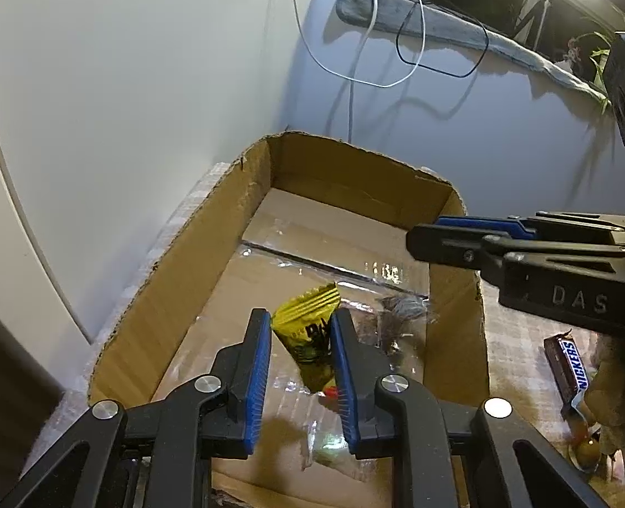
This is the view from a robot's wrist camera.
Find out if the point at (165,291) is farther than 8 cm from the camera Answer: yes
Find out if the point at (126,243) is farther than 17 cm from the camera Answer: yes
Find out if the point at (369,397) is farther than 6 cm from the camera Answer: yes
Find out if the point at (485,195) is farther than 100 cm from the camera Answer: no
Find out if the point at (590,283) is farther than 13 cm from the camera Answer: no
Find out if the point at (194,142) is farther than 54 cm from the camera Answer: no
